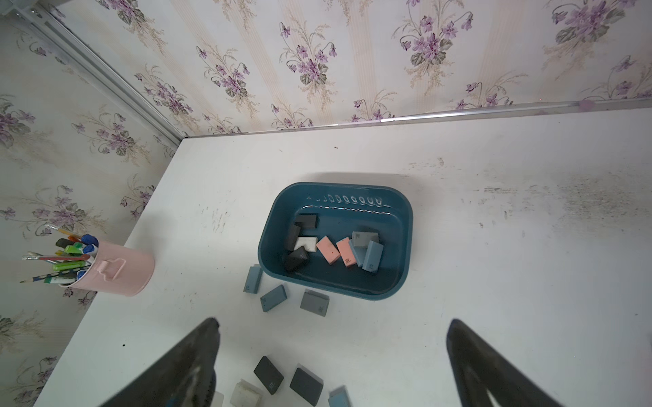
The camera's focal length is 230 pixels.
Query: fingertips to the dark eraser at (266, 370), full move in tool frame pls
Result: Estimate: 9.8 cm to the left, 28.8 cm down and 14.4 cm forward.
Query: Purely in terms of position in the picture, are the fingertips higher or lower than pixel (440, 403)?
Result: In the picture, the fingertips appear higher than pixel (440, 403).
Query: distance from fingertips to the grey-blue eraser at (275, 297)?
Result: Around 33.6 cm to the grey-blue eraser at (275, 297).
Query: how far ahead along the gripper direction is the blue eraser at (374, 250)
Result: Roughly 23.7 cm ahead of the tips.
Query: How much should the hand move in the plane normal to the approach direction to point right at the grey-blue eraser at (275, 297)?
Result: The alignment correction needed for the grey-blue eraser at (275, 297) in the gripper frame is 9.5 cm to the left and 23.0 cm down.
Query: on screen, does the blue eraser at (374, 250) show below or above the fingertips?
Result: The blue eraser at (374, 250) appears above the fingertips in the photo.
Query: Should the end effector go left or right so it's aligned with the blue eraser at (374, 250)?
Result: The answer is right.
